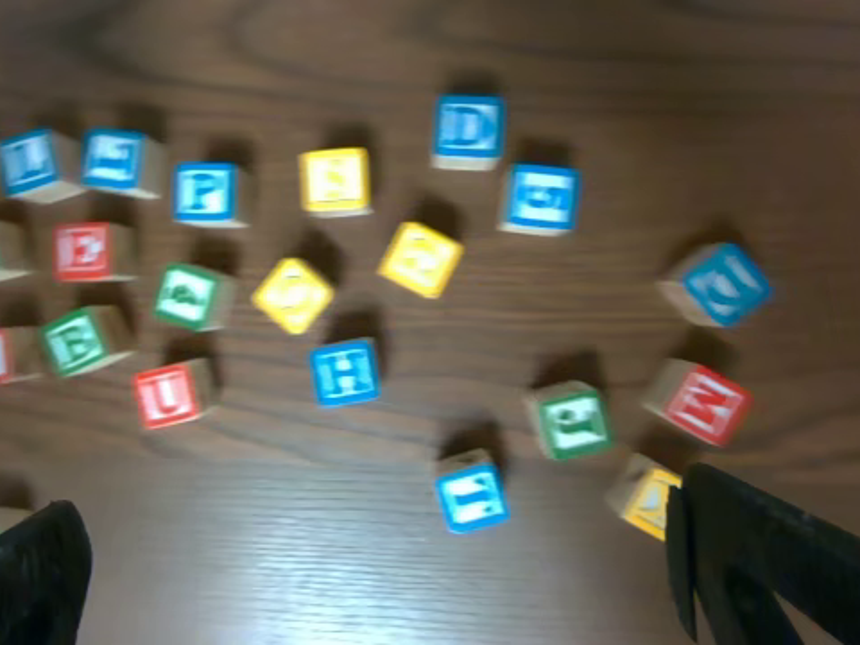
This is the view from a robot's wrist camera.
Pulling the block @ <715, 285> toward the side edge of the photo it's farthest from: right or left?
left
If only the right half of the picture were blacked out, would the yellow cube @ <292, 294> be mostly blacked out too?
no
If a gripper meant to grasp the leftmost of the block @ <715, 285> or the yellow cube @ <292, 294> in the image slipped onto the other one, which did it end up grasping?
the block
